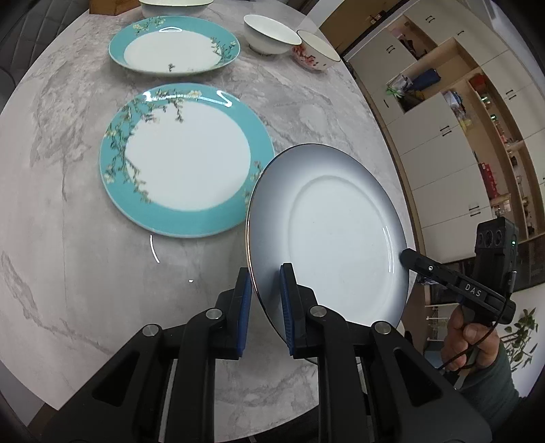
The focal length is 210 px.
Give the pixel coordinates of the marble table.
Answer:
(68, 239)

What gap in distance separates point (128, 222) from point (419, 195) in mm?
2614

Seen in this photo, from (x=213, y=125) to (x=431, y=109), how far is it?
264.3 cm

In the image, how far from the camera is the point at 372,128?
0.436 metres

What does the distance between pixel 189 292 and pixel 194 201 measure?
8.9 cm

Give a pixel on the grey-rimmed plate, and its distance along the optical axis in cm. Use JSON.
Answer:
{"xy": [327, 232], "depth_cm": 16.2}

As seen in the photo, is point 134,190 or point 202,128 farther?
point 202,128

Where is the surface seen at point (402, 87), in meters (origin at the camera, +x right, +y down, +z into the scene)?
(1.745, -1.684, 1.866)

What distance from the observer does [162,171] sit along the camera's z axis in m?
0.194

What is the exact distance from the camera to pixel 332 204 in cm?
17.2

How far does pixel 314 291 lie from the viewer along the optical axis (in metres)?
0.144

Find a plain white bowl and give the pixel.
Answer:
(271, 34)

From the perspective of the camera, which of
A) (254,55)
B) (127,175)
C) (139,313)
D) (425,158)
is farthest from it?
(425,158)

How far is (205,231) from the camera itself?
0.617 ft

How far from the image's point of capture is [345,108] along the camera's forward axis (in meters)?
0.398

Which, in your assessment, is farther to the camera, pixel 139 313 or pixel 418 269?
pixel 418 269

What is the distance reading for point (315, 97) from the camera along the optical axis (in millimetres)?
355

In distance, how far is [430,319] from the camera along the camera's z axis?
1826mm

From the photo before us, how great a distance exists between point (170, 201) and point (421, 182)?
257.0cm

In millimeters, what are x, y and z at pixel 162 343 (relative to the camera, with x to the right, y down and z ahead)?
(-39, 47, 63)

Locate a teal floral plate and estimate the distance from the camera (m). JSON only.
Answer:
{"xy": [184, 164], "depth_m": 0.207}
